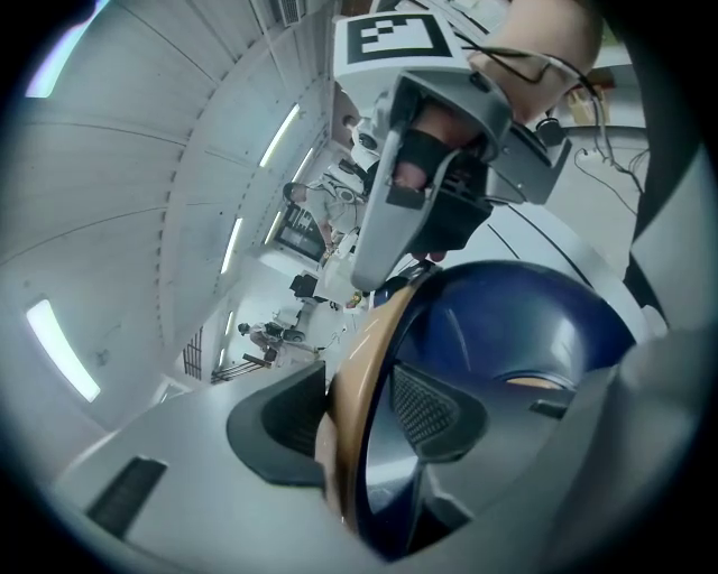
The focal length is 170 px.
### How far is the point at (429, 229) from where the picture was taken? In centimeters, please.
roughly 11 centimeters

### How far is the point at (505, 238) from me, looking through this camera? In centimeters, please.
roughly 33 centimeters

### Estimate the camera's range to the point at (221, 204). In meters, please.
roughly 2.35 meters

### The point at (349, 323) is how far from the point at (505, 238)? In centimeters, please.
roughly 250 centimeters

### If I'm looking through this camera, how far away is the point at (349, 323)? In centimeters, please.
roughly 265 centimeters

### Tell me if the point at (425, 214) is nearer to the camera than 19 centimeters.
yep

